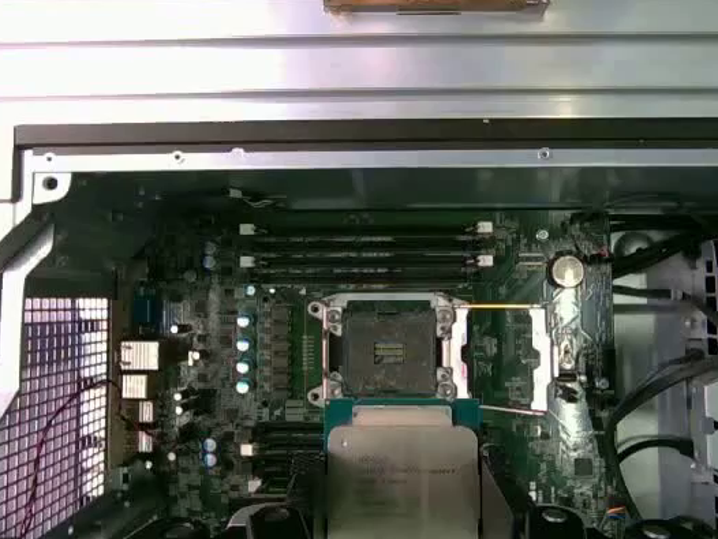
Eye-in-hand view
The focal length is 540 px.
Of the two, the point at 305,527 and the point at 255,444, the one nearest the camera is the point at 305,527.
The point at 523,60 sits 37.1 cm from the camera.
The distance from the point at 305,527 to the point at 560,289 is 27.7 cm.
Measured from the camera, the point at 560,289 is 34.2 cm away.
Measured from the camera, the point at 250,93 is 37.7 cm away.
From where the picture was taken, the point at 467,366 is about 34.1 cm away.
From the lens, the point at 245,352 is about 34.8 cm away.
